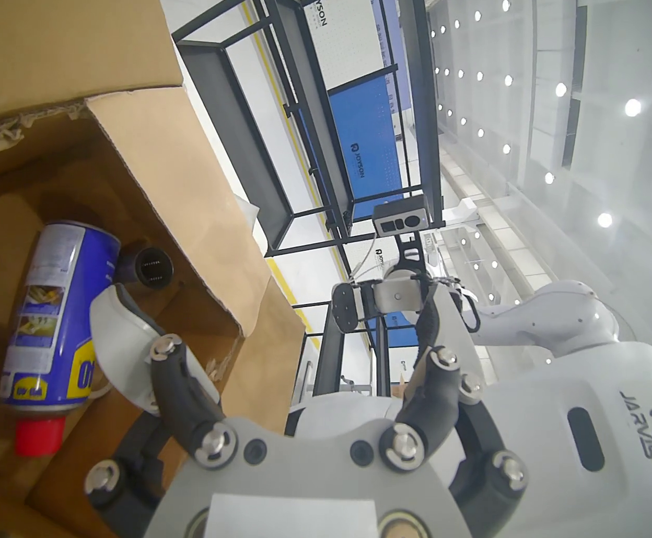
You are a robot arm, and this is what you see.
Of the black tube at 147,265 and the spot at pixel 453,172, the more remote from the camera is the spot at pixel 453,172.
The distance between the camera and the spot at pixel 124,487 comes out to 0.06 m.
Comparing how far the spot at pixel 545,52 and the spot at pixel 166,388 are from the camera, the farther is the spot at pixel 545,52.
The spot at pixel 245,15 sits 2.09 m from the camera.
